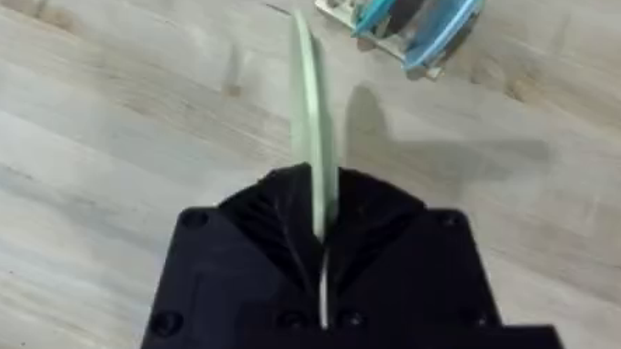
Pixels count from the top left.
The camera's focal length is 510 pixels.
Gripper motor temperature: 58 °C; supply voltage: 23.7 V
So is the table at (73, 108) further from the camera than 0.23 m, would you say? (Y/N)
Y
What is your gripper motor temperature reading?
58 °C
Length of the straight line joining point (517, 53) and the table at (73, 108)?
0.408 m
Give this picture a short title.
Robot gripper above a wooden surface
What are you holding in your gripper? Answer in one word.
Plate
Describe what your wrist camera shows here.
A black gripper holds a thin, pale green plate edge-on above a light wooden surface, with blue plates standing in a rack near the top.
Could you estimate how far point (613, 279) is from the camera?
0.451 m
